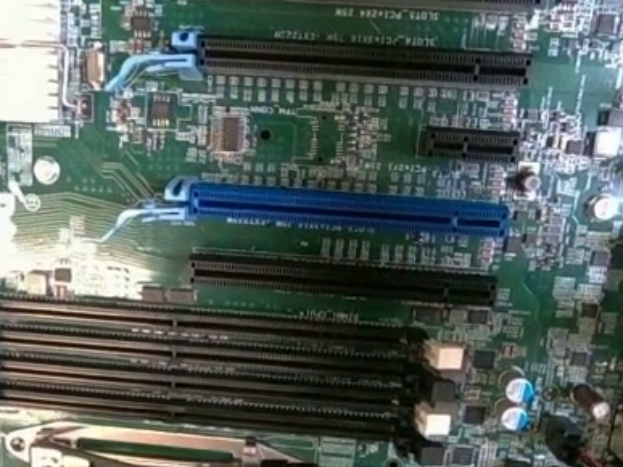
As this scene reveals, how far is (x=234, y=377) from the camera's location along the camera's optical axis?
0.644 ft

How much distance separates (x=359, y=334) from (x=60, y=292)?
0.310ft

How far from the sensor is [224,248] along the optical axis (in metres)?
0.19

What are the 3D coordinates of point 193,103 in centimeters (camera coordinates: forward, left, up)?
(18.5, 3.4, 3.7)

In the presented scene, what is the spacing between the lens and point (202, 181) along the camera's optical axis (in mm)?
188

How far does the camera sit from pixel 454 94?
0.19 metres

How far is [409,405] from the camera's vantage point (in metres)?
0.19

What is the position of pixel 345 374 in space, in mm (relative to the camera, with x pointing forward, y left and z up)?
(197, -10, -44)

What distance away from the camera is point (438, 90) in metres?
0.19

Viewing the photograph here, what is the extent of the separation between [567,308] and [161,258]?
124mm

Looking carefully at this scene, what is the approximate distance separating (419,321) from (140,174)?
96 millimetres

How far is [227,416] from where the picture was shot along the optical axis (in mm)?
197

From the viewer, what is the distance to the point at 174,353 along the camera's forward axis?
7.63 inches

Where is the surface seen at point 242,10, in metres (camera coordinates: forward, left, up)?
(0.182, 0.020, 0.062)

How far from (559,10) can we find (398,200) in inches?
2.62

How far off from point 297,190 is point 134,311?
63 millimetres

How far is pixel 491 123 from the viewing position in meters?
0.19

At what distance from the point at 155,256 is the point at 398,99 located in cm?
8.5
